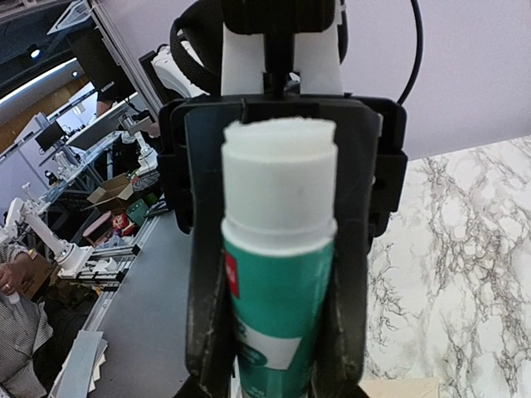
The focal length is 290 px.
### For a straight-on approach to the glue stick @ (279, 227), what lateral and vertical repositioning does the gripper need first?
Right 2 mm, up 66 mm

